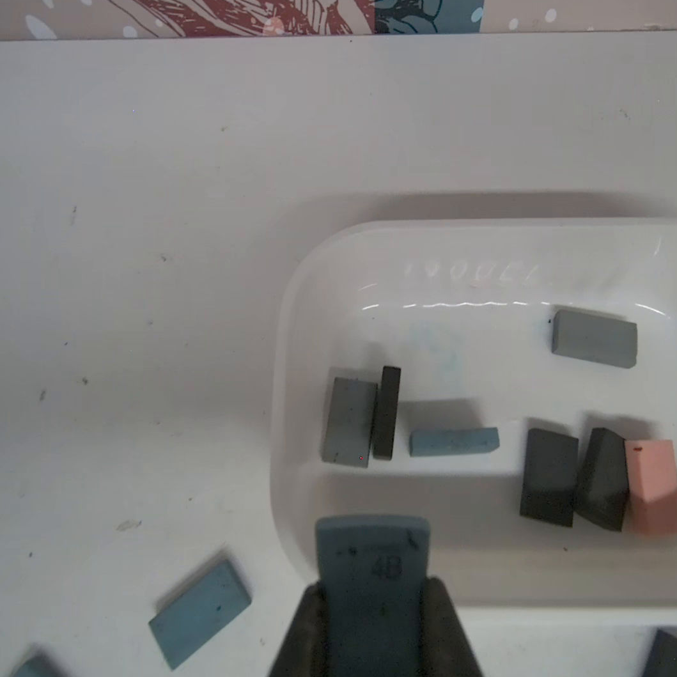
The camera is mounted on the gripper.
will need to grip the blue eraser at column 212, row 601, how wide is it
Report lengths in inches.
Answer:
It's about 1.0 in across.
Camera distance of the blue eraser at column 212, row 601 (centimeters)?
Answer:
It's about 21.5 cm away.
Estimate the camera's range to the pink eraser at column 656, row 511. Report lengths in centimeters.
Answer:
Roughly 21.7 cm from the viewpoint.
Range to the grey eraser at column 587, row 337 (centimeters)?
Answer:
It's roughly 24.8 cm from the lens.
